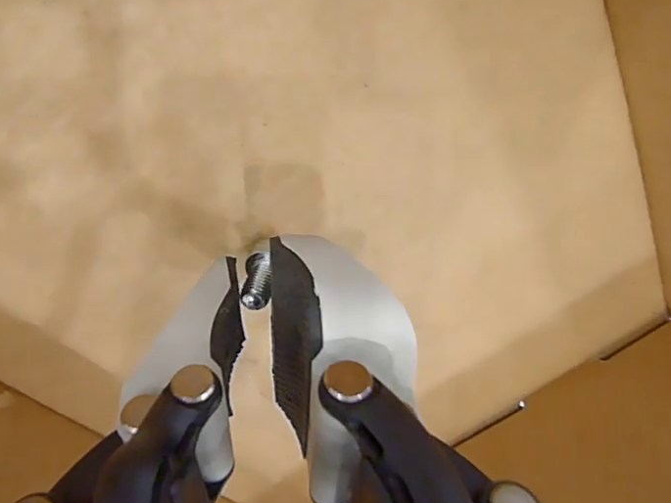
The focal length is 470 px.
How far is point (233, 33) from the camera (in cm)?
10.3
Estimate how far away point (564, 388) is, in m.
0.202
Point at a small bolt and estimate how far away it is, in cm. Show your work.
Location: (256, 280)
Opposite edges: (254, 310), (256, 252)
Span in the image = √((256 - 254)² + (310 - 252)²) = 58 px
True span ≈ 1.7 cm
Distance from the camera = focal length × true span / span in the image = 470 × 1.7 / 58 = 13.8 cm
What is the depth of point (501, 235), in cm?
15.1
